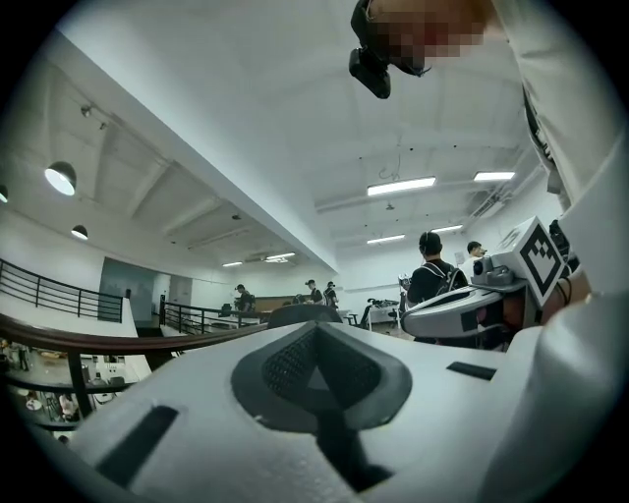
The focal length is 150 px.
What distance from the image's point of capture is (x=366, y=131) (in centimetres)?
206.2

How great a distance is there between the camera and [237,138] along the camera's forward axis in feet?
3.897

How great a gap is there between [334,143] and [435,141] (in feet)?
6.642

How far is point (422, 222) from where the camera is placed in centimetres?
475.8

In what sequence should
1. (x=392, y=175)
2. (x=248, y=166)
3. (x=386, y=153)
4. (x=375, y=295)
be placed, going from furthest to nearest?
(x=375, y=295), (x=392, y=175), (x=386, y=153), (x=248, y=166)

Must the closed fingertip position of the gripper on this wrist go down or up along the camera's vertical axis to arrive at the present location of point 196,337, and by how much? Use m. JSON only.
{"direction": "down", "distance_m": 0.477}

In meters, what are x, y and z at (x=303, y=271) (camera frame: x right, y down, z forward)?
(-0.498, 0.932, 6.096)

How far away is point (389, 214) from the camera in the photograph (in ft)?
14.240

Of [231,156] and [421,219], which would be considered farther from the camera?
[421,219]

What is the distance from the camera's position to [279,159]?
6.870 ft

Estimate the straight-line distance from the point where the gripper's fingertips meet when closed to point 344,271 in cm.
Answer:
595.8

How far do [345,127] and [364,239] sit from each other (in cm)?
413.2

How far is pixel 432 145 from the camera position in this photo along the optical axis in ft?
7.011

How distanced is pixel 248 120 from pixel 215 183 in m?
1.009

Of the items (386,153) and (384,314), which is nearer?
(386,153)

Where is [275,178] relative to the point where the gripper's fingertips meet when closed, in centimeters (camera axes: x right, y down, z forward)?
(-55.6, -103.6, 181.1)

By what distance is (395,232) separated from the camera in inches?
210.97

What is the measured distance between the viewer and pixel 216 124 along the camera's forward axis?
920 mm

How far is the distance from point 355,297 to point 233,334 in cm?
533.0

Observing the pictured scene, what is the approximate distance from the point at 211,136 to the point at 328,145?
6.630 ft

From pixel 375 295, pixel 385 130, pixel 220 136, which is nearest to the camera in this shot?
pixel 220 136

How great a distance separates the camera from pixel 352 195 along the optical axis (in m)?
3.572

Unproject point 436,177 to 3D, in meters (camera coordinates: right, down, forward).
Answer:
(2.994, -1.773, 2.873)

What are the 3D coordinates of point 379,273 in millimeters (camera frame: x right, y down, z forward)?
(2527, 963, 5545)

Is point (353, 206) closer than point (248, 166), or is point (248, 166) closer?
point (248, 166)

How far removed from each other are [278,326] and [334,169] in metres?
3.043

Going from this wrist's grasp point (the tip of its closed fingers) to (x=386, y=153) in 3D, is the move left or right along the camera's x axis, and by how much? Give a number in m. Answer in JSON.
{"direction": "right", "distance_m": 1.377}
